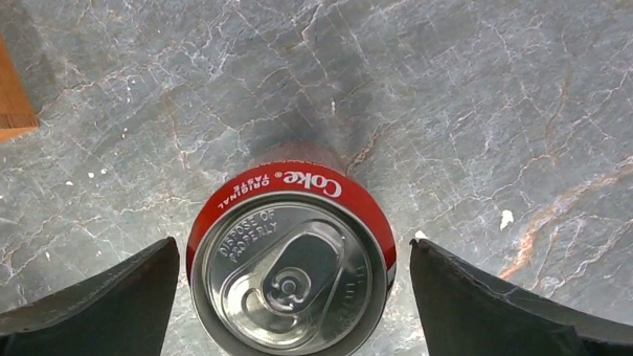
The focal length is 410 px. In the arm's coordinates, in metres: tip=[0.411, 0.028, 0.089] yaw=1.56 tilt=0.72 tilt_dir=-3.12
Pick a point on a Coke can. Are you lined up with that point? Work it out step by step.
Coke can: pixel (290, 280)
Spot straight below the gripper: (293, 253)
Offset right in the picture ≈ 0.000 m
Offset up in the picture ≈ 0.003 m
Picture right, in the arm's axes = (cos(yaw), sin(yaw)) = (cos(1.56), sin(1.56)) = (0.011, 1.000)
Picture up, in the arm's axes = (-sin(yaw), cos(yaw)) = (-1.000, 0.011)
Move = offset right · picture right + offset up · picture up = 0.000 · (0.011, 1.000) + 0.003 · (-1.000, 0.011) = (-0.003, 0.000) m
New position = tip + move = (0.411, 0.028) + (-0.003, 0.000) = (0.408, 0.028) m
Distance to move = √((-0.003)² + 0.000²) = 0.003 m
Lined up (within 0.02 m)? 0.003 < 0.02, so yes
